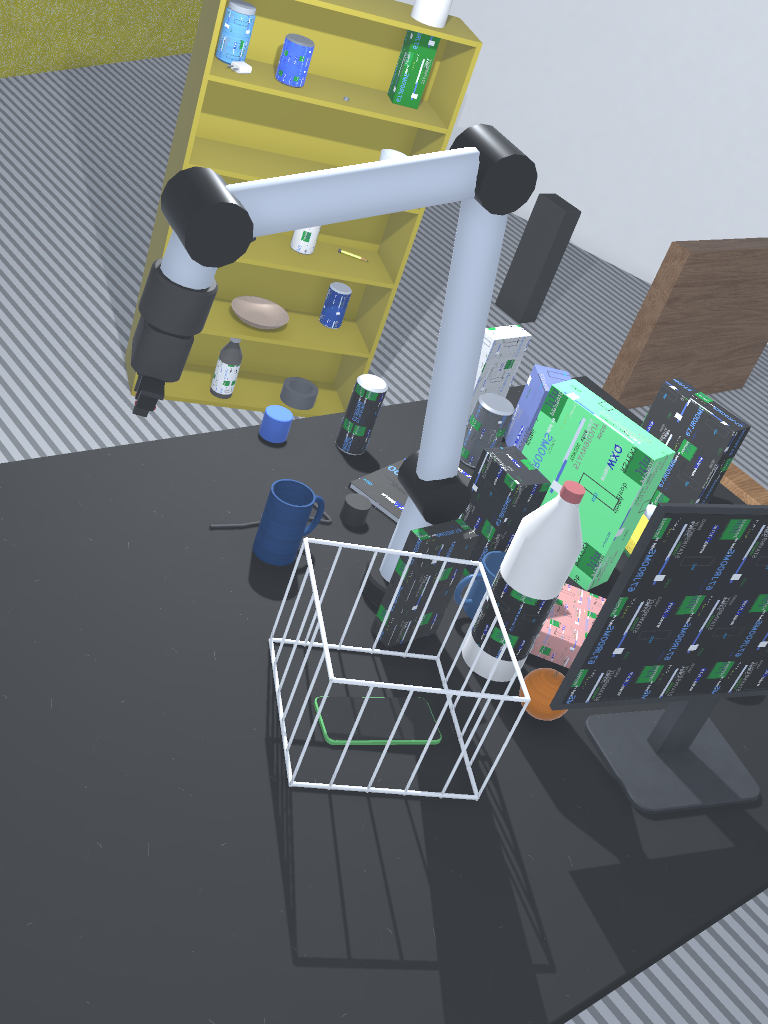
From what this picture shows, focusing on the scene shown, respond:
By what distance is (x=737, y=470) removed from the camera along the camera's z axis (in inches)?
143.80

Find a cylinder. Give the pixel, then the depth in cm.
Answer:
[276,424], 202.9 cm

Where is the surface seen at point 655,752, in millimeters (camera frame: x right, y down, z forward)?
(373, 330, 1704)

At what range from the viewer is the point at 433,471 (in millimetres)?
1668

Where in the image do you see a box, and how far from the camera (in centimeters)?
(501,499), 182.8 centimeters

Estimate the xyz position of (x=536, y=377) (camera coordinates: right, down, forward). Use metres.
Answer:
(0.271, -0.239, 2.206)

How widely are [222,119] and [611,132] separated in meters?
2.550

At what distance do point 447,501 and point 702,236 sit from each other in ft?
13.022

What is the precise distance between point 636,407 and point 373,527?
264.5cm

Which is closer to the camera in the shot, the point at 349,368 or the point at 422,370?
the point at 349,368

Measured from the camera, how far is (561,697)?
151.4cm

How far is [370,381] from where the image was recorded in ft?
6.685

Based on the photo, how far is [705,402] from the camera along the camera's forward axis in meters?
2.190

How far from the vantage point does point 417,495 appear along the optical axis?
1687 millimetres

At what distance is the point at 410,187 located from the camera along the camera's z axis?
4.419 feet

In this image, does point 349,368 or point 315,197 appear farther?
point 349,368

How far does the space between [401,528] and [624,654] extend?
1.274 ft

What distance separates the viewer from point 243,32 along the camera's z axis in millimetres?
3024

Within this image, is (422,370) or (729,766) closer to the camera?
(729,766)
